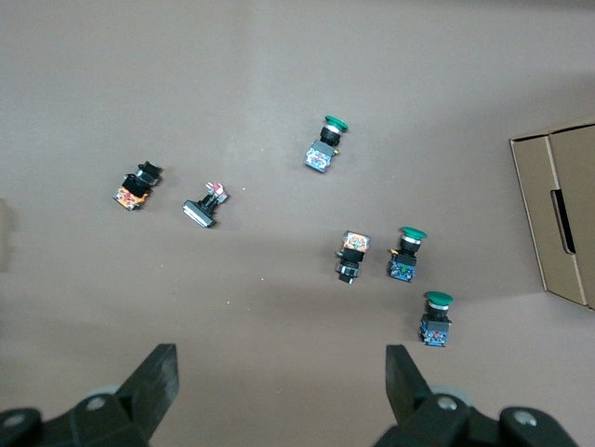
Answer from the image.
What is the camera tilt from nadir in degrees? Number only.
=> 6
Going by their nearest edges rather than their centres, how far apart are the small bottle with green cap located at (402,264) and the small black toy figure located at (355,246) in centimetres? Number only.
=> 3.3
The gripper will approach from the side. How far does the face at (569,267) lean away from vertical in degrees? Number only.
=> 0
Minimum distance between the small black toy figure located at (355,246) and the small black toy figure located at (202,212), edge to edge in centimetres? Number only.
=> 18.3
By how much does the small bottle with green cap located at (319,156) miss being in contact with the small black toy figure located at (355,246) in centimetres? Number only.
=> 9.4
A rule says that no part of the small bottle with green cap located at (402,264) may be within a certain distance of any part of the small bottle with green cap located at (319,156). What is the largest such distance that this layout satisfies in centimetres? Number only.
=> 14.1
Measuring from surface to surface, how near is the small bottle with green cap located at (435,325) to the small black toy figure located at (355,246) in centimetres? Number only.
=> 10.6
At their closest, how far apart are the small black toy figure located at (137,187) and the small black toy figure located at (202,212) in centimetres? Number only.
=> 5.8
